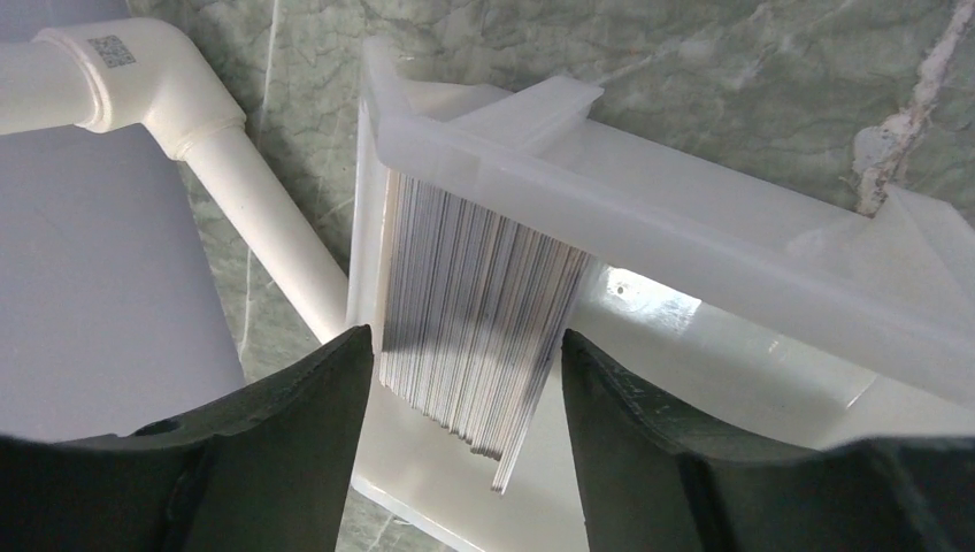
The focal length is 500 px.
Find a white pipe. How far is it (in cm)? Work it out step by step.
Pixel: (45, 98)
Edges: (47, 44), (47, 127)
Apparent size = 127 − 44 = 83 px
Actual size ≈ 2.6 cm
Depth = focal length × actual size ÷ apparent size = 500 × 2.6 ÷ 83 = 15.7 cm
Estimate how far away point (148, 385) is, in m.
0.269
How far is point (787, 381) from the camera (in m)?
0.163
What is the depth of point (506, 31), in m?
0.149
